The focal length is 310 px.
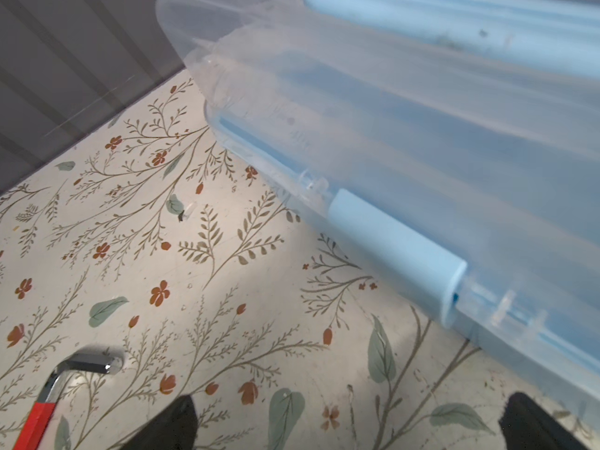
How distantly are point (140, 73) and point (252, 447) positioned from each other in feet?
1.32

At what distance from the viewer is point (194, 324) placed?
215mm

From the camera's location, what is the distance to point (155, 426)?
0.08m

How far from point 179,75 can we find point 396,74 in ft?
1.15

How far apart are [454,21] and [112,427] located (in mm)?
255

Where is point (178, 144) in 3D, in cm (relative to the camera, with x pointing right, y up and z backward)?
(-10.9, 7.0, -31.6)

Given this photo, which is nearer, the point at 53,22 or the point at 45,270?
the point at 45,270

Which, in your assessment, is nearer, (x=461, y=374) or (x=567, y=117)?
(x=567, y=117)

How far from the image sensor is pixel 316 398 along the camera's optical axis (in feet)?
0.53

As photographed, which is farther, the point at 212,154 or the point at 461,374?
the point at 212,154

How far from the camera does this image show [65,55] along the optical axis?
0.38 m

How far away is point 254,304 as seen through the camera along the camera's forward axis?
204 millimetres

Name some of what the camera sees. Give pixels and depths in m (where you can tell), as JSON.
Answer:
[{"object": "blue latch", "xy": [396, 253]}, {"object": "red-handled hex key", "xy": [29, 440], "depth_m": 0.216}]

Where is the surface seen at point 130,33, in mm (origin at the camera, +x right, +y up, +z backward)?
(-181, 197, -385)

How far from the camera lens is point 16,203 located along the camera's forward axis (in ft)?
1.22

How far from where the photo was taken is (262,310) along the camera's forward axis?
20.0 cm

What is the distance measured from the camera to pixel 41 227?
334 mm

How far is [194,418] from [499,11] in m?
0.13
